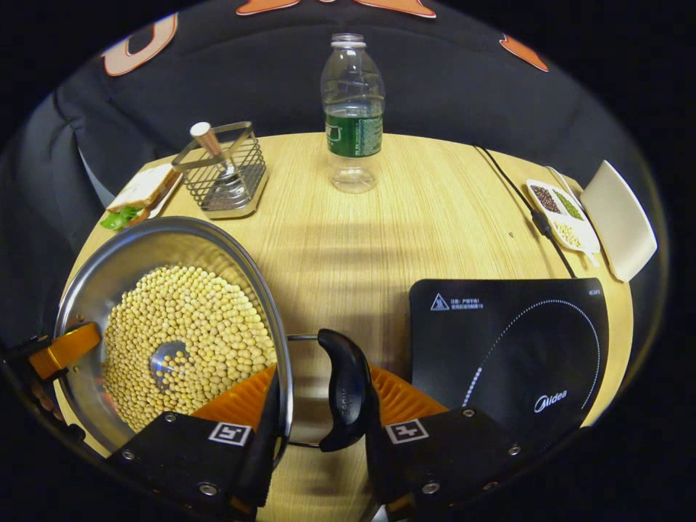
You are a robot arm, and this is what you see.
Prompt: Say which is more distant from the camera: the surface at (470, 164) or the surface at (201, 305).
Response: The surface at (470, 164)

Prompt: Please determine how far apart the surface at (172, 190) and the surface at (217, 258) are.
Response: Approximately 26.2 centimeters

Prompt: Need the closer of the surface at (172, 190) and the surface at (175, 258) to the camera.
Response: The surface at (175, 258)

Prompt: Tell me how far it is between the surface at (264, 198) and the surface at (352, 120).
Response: Approximately 16.9 centimeters

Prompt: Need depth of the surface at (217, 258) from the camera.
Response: Approximately 17.7 centimeters

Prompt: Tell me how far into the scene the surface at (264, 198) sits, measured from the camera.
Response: Approximately 29.8 centimeters

